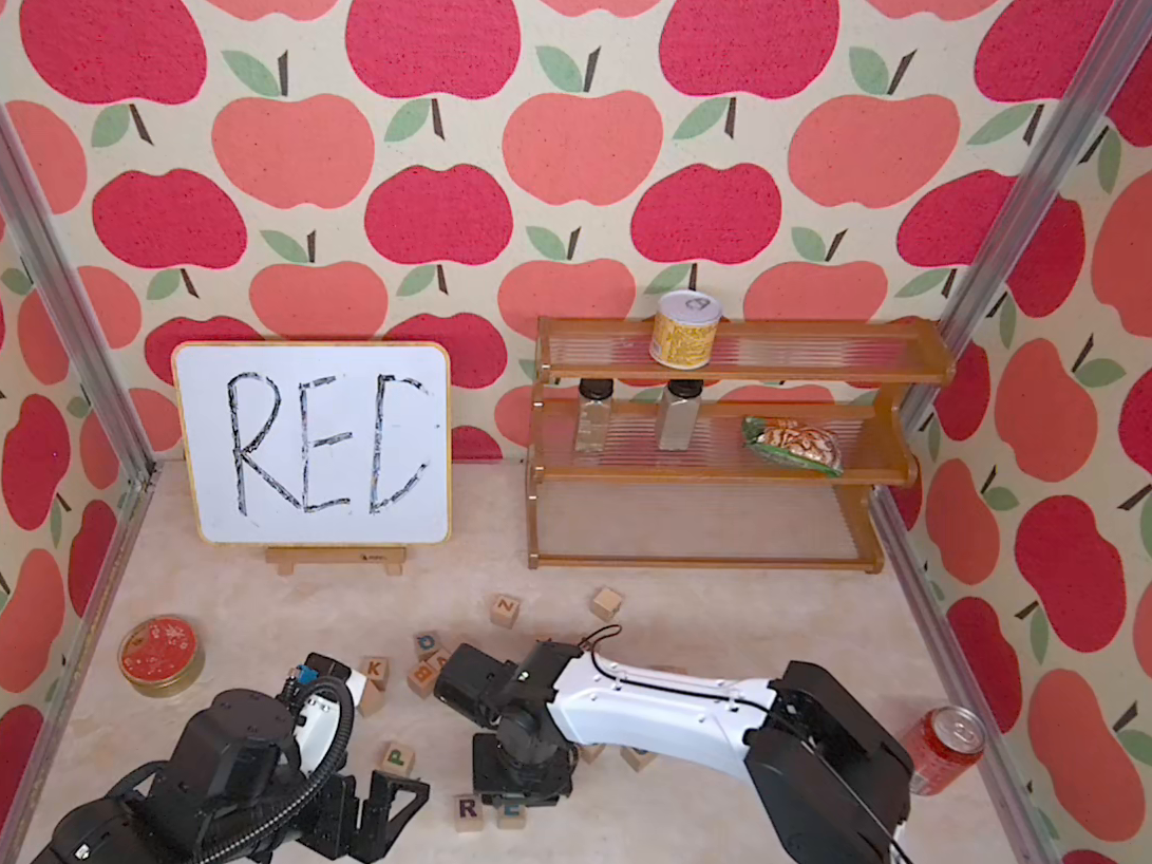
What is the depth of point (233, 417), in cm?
99.1
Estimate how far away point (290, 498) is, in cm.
103.6
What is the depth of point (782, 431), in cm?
97.4
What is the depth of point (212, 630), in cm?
104.2
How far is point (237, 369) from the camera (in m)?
0.96
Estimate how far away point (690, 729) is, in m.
0.54
